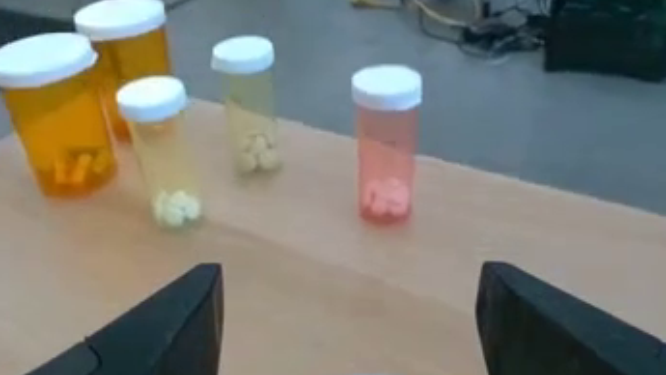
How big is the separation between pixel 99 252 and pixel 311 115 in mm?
2106

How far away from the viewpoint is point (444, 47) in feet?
9.15

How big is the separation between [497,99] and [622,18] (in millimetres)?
555

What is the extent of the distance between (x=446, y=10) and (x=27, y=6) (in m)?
2.38

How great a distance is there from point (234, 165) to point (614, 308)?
0.585 feet

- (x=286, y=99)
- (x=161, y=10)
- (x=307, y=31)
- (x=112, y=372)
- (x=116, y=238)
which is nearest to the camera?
(x=112, y=372)

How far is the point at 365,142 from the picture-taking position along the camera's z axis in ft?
0.82

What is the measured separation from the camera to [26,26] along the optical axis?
10.775ft

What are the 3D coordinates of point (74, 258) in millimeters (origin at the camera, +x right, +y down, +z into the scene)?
(-109, 30, 258)

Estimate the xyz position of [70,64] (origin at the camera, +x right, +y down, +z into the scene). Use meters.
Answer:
(-0.114, -0.053, 0.265)

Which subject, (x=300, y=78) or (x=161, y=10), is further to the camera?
(x=300, y=78)

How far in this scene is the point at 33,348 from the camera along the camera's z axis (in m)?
0.22

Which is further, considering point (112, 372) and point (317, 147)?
point (317, 147)

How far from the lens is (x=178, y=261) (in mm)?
253

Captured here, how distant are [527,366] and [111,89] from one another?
0.913 ft

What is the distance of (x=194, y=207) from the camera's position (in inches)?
10.80

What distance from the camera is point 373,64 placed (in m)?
2.69

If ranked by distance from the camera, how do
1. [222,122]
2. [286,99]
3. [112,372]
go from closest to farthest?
[112,372]
[222,122]
[286,99]

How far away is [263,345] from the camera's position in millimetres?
216

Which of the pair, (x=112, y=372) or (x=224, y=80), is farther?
(x=224, y=80)

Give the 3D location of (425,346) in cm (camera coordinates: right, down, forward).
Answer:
(3.0, 5.3, 21.3)

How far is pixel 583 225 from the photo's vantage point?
261mm

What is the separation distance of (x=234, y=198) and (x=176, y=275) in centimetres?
5.3
